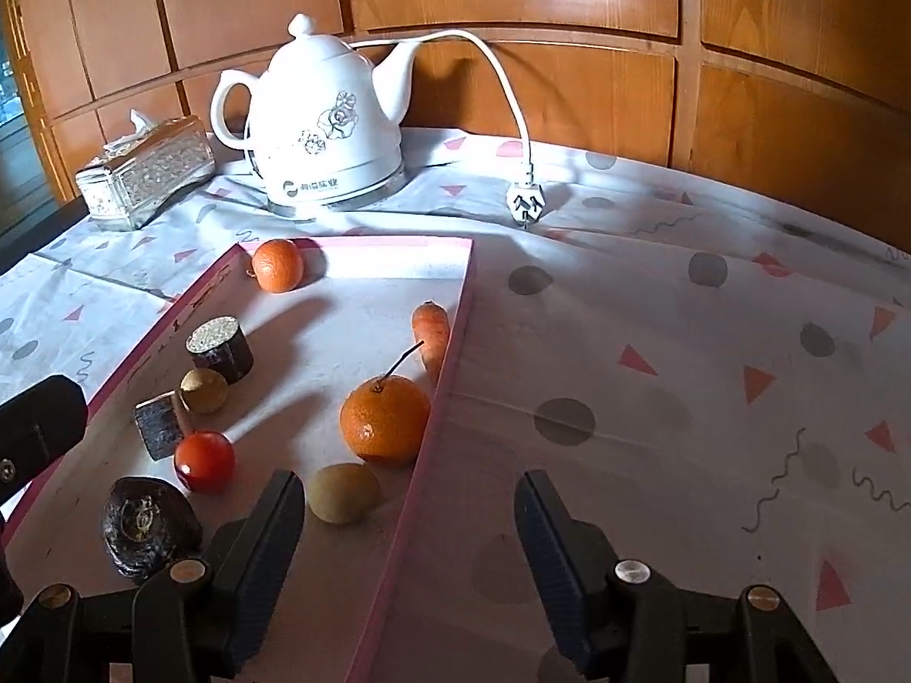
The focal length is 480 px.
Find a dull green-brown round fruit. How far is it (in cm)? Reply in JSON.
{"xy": [343, 493], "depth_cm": 17.8}
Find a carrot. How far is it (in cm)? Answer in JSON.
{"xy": [428, 319], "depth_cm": 25.6}
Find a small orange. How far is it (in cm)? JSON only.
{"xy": [279, 261], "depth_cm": 31.2}
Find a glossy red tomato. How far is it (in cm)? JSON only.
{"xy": [202, 455], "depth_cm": 19.5}
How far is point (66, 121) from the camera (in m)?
0.905
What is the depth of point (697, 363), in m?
0.240
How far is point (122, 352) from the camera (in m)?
0.310
